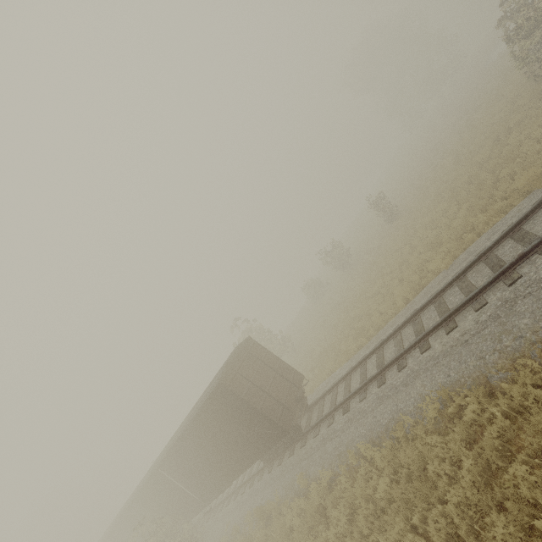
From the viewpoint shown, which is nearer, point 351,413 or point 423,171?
point 351,413

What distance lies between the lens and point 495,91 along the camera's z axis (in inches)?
848

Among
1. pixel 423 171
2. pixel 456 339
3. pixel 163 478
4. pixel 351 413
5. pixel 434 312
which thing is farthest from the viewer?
pixel 423 171

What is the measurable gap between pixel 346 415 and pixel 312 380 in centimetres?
735

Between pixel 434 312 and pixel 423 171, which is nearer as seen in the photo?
pixel 434 312

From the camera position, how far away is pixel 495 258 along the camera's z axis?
8391 millimetres

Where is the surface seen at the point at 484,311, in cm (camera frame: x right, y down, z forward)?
(594, 112, 753)

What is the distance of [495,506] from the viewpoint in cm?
515

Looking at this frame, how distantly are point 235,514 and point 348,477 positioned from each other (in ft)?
31.7

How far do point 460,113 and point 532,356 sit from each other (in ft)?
106

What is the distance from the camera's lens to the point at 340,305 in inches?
928

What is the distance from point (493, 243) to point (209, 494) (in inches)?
720

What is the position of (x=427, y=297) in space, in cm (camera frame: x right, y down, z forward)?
(617, 105, 1070)

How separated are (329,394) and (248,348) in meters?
4.54

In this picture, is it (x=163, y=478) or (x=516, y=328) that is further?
(x=163, y=478)

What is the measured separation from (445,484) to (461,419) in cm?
160

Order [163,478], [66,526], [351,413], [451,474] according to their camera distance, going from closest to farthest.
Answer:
[451,474]
[351,413]
[163,478]
[66,526]

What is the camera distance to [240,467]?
13.4 m

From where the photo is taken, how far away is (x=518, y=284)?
278 inches

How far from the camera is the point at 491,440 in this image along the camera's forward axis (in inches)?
217
